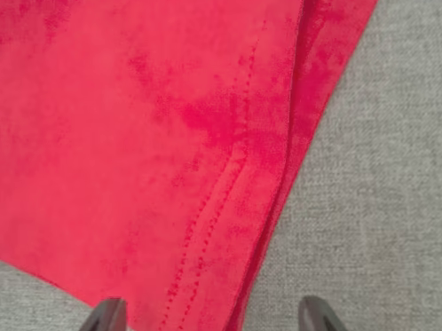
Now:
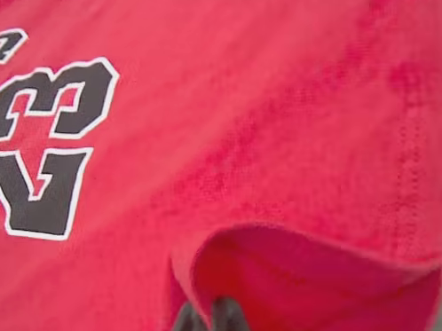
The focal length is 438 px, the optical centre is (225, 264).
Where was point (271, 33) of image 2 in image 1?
out of view
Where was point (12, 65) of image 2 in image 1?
out of view
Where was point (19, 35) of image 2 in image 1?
out of view
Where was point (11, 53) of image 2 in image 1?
out of view
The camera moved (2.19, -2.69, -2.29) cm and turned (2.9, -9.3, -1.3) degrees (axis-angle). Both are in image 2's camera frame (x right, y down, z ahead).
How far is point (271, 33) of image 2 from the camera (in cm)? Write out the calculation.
Same point in image 1: out of view, so can't triangulate
Depth ~ 15.4 cm
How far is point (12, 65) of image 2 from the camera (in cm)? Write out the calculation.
Same point in image 1: out of view, so can't triangulate
Depth ~ 21.2 cm
